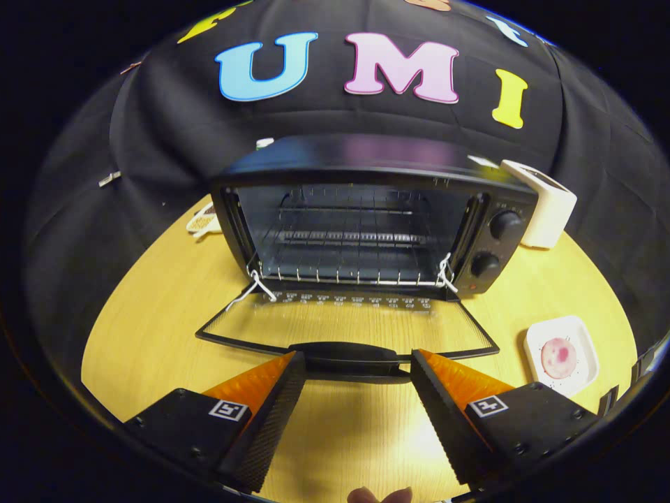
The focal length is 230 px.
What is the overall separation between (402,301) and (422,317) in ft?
0.12

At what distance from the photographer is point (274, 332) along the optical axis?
0.26m

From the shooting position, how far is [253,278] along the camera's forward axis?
26.2cm

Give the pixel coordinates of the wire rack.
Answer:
(346, 237)

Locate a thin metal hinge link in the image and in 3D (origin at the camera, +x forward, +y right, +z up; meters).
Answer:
(255, 283), at (0.265, -0.097, -0.044)

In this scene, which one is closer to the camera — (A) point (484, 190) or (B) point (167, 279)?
(A) point (484, 190)

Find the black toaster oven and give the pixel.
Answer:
(367, 216)

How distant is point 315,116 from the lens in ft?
1.91

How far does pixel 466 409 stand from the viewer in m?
0.06

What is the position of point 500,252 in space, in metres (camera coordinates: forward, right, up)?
(0.202, 0.178, 0.001)

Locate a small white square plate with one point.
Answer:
[562, 356]

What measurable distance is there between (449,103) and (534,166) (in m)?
0.49

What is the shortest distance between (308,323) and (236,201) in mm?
181

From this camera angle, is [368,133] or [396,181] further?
[368,133]

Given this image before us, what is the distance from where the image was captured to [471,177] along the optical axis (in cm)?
16.2

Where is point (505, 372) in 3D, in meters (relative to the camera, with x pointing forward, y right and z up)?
(0.179, 0.201, -0.167)

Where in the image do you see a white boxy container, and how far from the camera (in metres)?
(545, 202), 0.283 metres

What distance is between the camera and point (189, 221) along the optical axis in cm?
52.3

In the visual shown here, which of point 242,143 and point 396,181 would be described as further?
point 242,143

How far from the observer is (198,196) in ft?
2.44

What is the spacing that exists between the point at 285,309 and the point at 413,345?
6.69 inches

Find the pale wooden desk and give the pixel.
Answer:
[151,328]

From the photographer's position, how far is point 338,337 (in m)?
0.25
